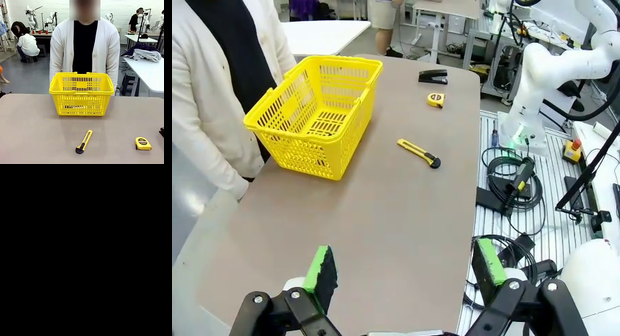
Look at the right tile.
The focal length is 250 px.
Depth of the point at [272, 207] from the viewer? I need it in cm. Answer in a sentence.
The camera is separated from the point at [272, 207] by 59.2 centimetres.
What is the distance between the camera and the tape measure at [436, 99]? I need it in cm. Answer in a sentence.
From the viewpoint of this photo, the tape measure at [436, 99] is 86.1 centimetres away.
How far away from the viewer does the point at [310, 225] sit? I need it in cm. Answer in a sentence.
The picture puts the point at [310, 225] at a depth of 56.6 centimetres.
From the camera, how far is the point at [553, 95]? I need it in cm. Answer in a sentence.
From the lens, the point at [553, 95] is about 188.1 centimetres away.
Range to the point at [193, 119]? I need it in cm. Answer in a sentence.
The point at [193, 119] appears at a camera distance of 46.9 centimetres.
